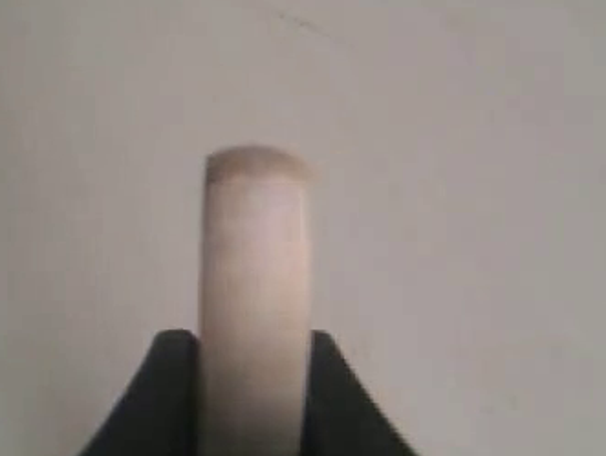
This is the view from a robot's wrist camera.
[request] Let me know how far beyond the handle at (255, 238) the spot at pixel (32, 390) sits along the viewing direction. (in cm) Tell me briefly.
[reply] About 26.4 cm.
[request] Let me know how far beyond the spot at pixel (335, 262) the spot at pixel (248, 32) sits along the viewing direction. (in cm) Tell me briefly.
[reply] About 6.8 cm.
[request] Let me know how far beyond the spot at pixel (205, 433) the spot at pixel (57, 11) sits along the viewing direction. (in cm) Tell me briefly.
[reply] About 36.2 cm.
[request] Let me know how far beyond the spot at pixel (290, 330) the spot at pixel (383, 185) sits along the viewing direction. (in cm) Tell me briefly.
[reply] About 31.4 cm.
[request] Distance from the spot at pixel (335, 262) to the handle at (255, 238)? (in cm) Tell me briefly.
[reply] My estimate is 29.7 cm.
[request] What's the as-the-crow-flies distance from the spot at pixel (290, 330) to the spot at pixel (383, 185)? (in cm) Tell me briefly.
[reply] They're about 31.8 cm apart.
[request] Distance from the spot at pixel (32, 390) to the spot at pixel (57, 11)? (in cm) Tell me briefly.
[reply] Best guess: 20.5 cm.
